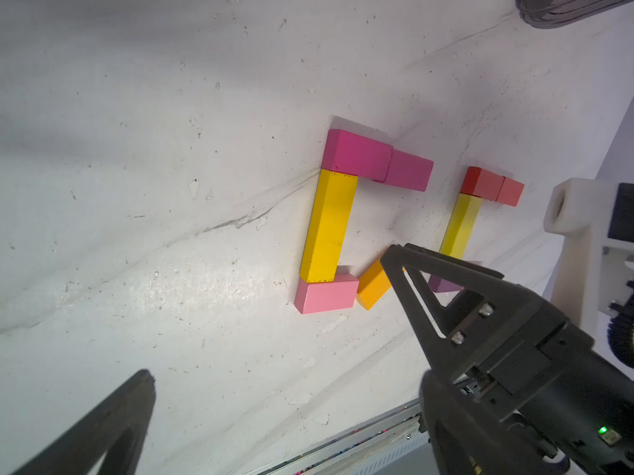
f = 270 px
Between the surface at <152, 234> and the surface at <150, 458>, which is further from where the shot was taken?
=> the surface at <150, 458>
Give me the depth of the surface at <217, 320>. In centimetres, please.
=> The camera is 20.5 cm from the surface at <217, 320>.
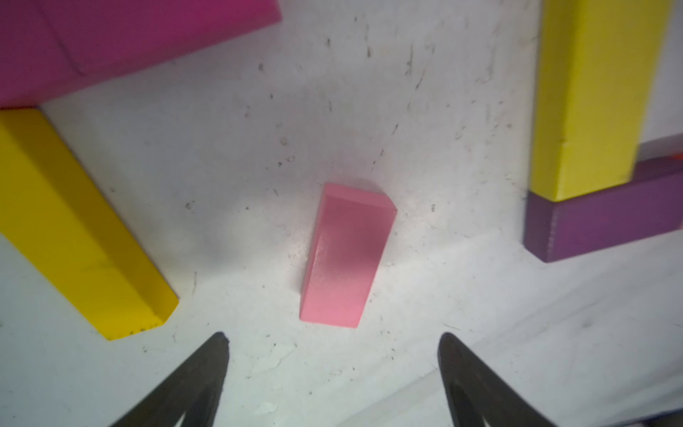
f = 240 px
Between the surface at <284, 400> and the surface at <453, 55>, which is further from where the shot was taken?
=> the surface at <284, 400>
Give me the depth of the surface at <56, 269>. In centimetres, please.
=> The camera is 9.4 cm from the surface at <56, 269>.
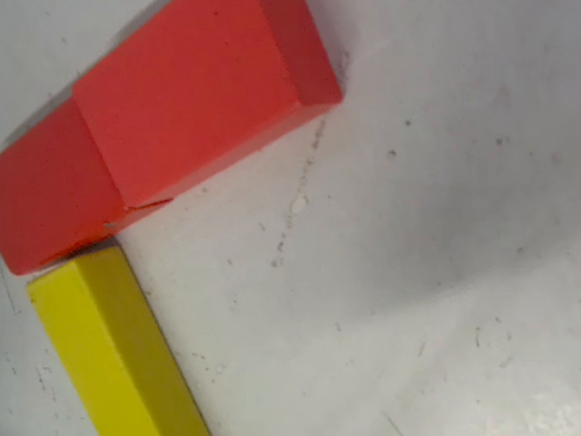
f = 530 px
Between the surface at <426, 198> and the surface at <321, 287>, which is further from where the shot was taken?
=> the surface at <321, 287>
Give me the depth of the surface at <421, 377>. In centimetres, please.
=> The camera is 12.6 cm from the surface at <421, 377>.
